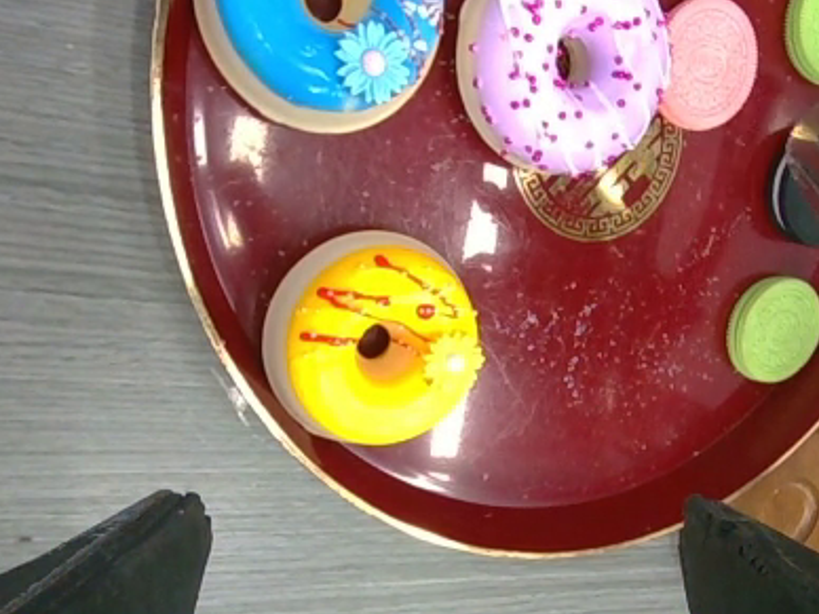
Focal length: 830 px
For the blue donut at column 340, row 66, the stationary target, which direction must the red tray at column 608, row 410 be moved horizontally in the image?
Left
Is the red tray at column 608, row 410 positioned on the right or on the left of the green macaron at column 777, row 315, as seen in the image?
Left
In camera terms, the target is the green macaron at column 777, row 315: what left/right, up/down and forward/back move should the yellow donut at column 374, row 353 make to get there?
Right by 0.158 metres, up by 0.020 metres, forward by 0.064 metres
Within the camera frame, is the blue donut at column 340, row 66 situated up or down from the yellow donut at column 374, row 353?
Up
To get the blue donut at column 340, row 66 over to the gold emblem, would it have to go right or left in the image?
Right
